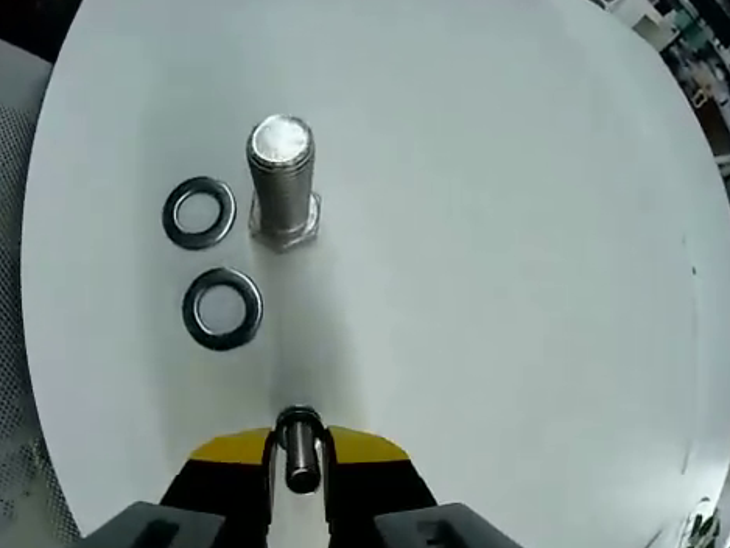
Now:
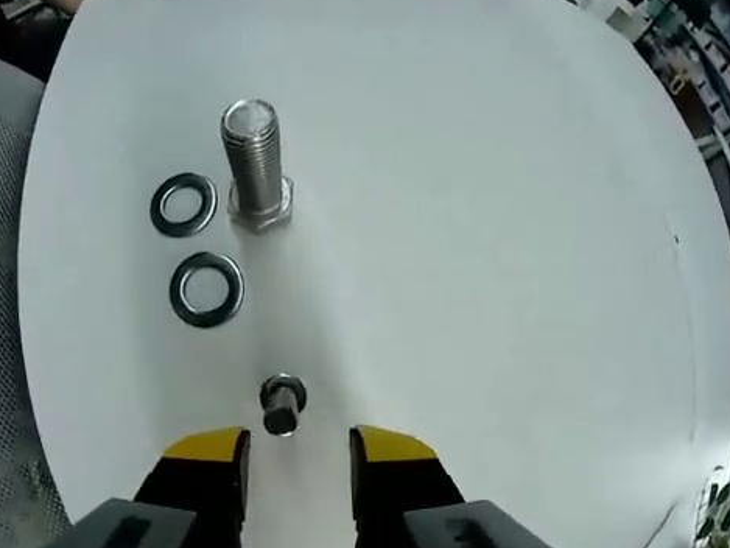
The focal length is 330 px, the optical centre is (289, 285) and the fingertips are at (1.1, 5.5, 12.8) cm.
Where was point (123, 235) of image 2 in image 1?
[133, 243]
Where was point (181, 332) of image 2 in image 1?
[194, 351]
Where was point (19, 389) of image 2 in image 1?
[20, 374]
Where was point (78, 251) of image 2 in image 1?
[85, 256]
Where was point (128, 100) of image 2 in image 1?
[141, 90]
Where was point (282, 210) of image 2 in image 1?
[307, 230]
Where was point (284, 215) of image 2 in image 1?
[309, 235]
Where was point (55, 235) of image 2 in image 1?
[60, 236]
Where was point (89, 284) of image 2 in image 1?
[96, 292]
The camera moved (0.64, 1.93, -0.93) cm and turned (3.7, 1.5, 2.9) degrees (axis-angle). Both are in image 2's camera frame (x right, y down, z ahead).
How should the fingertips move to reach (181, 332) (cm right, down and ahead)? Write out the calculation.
In image 1: (194, 351)
Lens distortion: small
Without the rotation = (194, 351) rotated by (-3.7, -1.5, -2.9) degrees = (187, 379)
Parallax in y = 379 - 332 = 47 px
Pixels from centre = 379 - 285 = 94 px
Depth = (focal length · move down - pixels from centre · move ahead) / parallax = (330 · 1.93 - 94 · (-0.93)) / 47 = (636.9 - (-87.42)) / 47 = 724.32 / 47 = 15.4 cm
Right of the camera ≈ -5.3 cm
Down from the camera ≈ 2.3 cm
From the fingertips = (right, down, depth) - fingertips = (-5.3, 2.3, 15.4) - (1.1, 5.5, 12.8) = (-6.4, -3.2, 2.6) cm
If I closed now, would that point be between the fingertips? no
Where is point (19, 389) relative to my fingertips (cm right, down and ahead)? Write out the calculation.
In image 1: (20, 374)
Lens distortion: too large to triangulate
Depth ≈ 15.2 cm
Right of the camera ≈ -17.5 cm
Down from the camera ≈ 6.8 cm
From the fingertips = (right, down, depth) - fingertips = (-17.5, 6.8, 15.2) - (1.1, 5.5, 12.8) = (-18.6, 1.3, 2.4) cm
If I closed now, would that point be between the fingertips? no
